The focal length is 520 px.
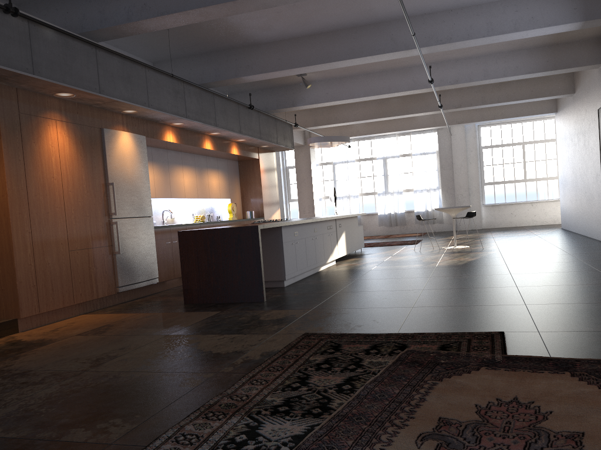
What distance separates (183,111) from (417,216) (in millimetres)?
5937

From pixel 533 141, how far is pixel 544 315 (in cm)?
1546

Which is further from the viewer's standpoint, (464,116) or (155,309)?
(464,116)

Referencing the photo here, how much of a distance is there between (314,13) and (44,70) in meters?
3.79

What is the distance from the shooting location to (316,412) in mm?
2710

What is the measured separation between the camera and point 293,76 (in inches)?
432

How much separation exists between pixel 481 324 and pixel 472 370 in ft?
4.32

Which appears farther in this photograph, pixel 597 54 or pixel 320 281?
pixel 597 54

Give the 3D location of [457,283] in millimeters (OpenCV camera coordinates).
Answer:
(1757, 613, 6769)

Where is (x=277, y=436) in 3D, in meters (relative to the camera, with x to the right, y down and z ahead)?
(-0.21, 0.93, 2.42)

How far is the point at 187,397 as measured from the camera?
3159mm

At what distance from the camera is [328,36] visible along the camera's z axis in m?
8.40

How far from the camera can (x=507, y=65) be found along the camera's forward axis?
10.4 meters

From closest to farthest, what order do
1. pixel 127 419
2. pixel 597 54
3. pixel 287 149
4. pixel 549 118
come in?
pixel 127 419 < pixel 597 54 < pixel 287 149 < pixel 549 118

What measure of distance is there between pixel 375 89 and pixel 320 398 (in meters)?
9.25

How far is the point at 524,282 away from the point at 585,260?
2.27 metres

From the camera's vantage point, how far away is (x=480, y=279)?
6.96 meters

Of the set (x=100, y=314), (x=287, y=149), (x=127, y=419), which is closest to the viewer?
(x=127, y=419)

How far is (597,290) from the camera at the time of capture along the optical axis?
5.51m

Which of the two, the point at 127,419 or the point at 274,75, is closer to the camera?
the point at 127,419

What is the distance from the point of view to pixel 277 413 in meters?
2.74

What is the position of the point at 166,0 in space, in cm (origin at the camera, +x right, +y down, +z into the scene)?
(-179, -272, 598)

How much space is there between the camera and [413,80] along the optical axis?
10.9 meters
